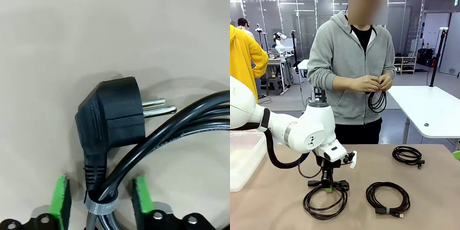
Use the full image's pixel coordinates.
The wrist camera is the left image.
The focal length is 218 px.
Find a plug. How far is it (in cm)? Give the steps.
Location: (112, 115)
Edges: (79, 138), (144, 128)
Apparent size = sqrt((144 - 79)**2 + (138 - 128)**2) = 66 px
Real size ~ 3.5 cm
Depth = focal length * real size / apparent size = 218 * 3.5 / 66 = 11.6 cm
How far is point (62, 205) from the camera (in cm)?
11.9
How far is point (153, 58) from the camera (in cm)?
12.5
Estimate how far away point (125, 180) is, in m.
0.15
